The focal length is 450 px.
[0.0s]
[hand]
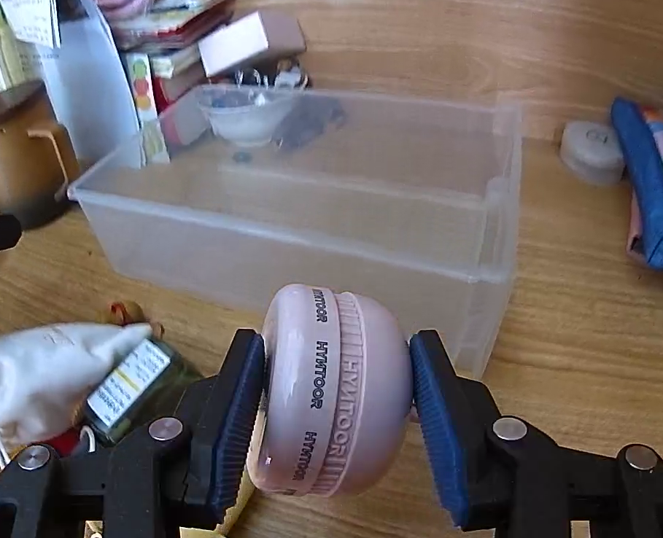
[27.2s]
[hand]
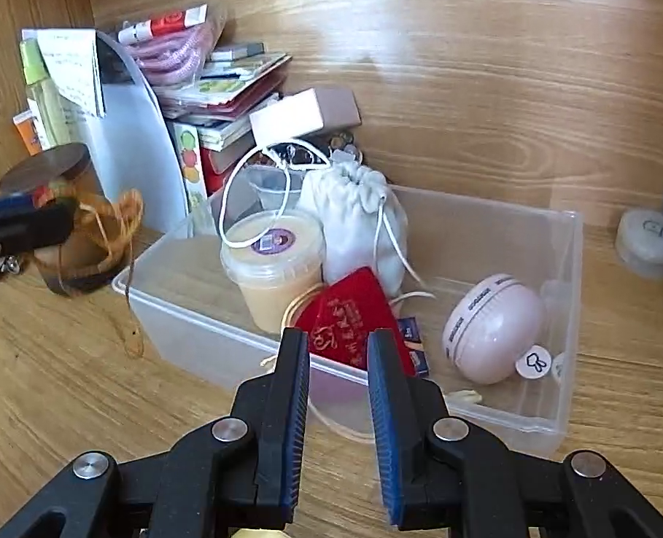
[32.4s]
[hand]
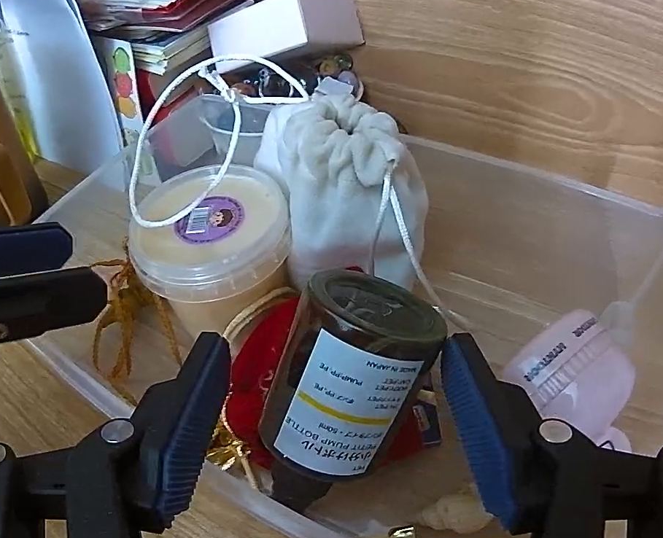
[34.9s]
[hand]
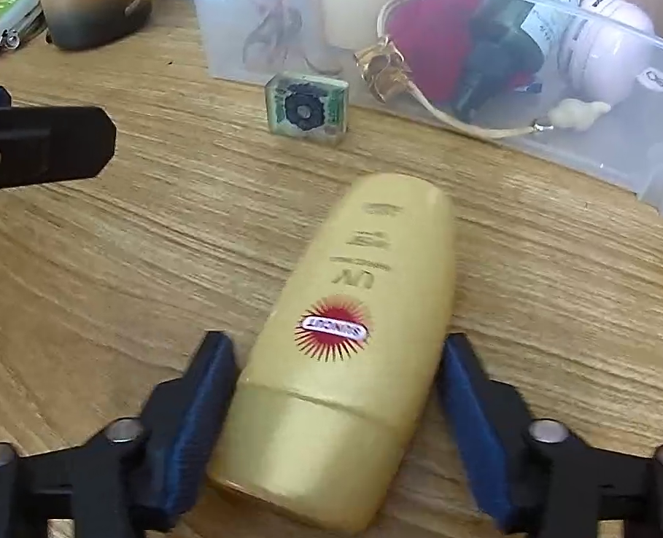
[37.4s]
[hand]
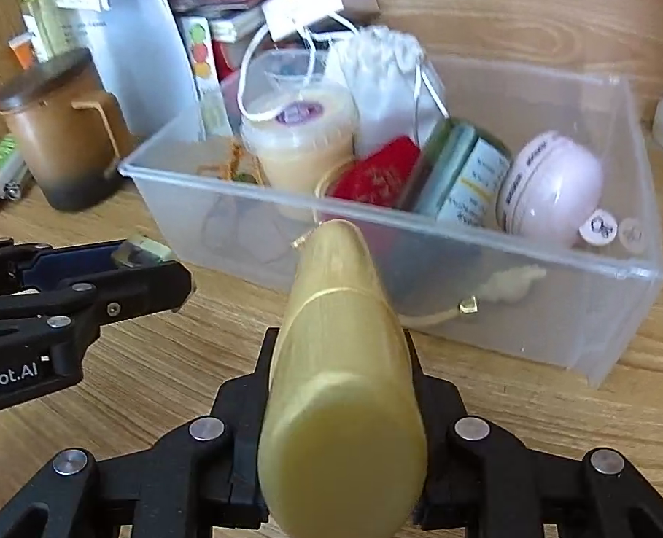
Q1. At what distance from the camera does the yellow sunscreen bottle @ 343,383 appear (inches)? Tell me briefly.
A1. The depth is 2.7 inches.

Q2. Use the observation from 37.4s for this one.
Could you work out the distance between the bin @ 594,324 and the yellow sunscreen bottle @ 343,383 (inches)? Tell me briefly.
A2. Just about 5.2 inches.

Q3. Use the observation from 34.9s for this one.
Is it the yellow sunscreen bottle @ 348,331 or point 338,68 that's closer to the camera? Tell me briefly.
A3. The yellow sunscreen bottle @ 348,331, by the look of it.

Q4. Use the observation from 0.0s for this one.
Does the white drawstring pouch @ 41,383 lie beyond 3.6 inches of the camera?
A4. yes

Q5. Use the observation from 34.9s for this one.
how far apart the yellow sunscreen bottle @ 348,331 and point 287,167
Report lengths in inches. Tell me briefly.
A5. Looks like 4.0 inches.

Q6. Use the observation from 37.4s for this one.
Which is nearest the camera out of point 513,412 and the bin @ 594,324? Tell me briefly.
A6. The bin @ 594,324 is closer to the camera.

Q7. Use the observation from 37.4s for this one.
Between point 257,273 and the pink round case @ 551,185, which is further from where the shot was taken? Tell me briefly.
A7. I think point 257,273.

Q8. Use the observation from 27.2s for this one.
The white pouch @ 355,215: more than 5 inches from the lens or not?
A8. yes

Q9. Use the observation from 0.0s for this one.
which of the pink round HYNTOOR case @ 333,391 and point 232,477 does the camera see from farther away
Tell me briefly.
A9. The pink round HYNTOOR case @ 333,391 is more distant.

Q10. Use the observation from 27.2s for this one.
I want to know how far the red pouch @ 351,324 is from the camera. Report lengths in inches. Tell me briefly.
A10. Maybe 10.4 inches.

